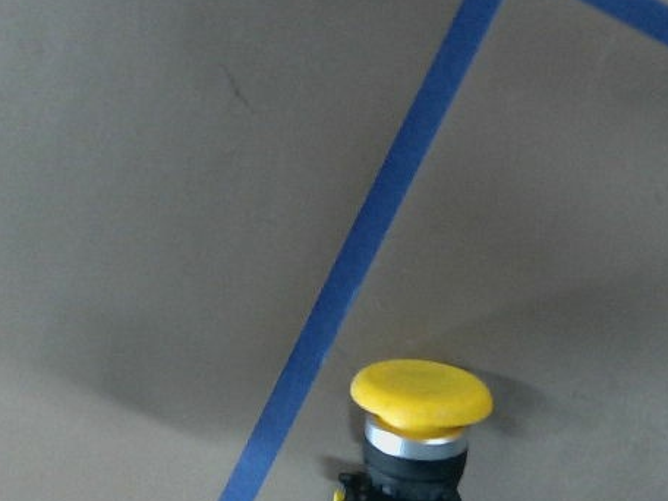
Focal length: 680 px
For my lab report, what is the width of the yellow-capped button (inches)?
Approximately 1.4 inches.
